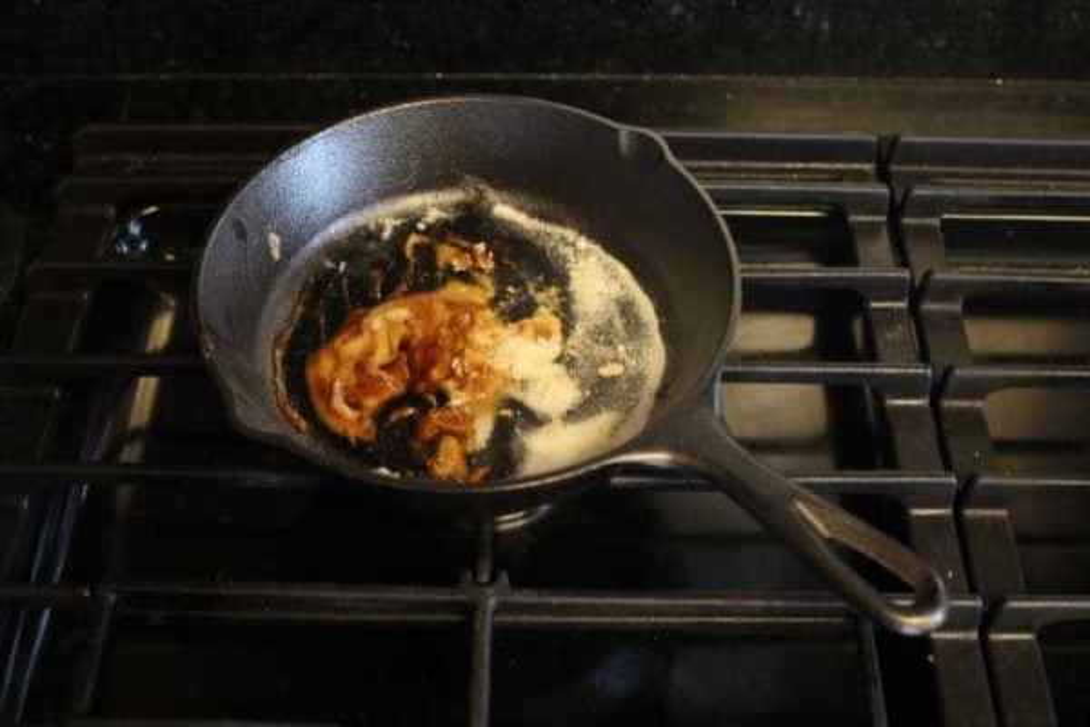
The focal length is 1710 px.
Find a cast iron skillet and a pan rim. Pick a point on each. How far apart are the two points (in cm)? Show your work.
Cast iron skillet: at (567, 195), depth ≈ 73.2 cm
Pan rim: at (509, 482), depth ≈ 58.7 cm
Offset across the image ≈ 11.5 cm
Depth offset = 73.2 - 58.7 = 14.5 cm
Distance = sqrt(offset across the image^2 + depth offset^2) = sqrt(11.5^2 + 14.5^2) = 18.5 cm
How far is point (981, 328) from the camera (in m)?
0.722
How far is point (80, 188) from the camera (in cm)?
72.8
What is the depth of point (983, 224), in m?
0.749
